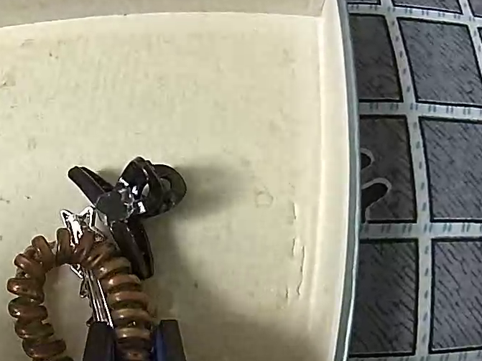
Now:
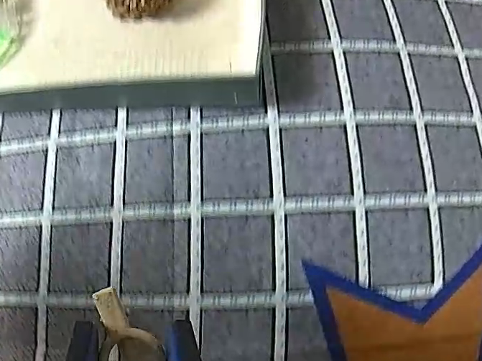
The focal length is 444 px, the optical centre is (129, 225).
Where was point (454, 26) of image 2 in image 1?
out of view
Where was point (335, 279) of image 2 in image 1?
out of view
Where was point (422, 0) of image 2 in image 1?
out of view
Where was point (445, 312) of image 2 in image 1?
out of view
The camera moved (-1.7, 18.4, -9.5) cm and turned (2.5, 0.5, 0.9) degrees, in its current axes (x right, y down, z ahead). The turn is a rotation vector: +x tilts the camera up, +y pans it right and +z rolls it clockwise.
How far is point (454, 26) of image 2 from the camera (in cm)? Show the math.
Match in image 1: out of view, so can't triangulate
Depth ≈ 18.5 cm
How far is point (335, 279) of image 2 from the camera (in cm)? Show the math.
Match in image 1: out of view, so can't triangulate
Depth ≈ 18.4 cm
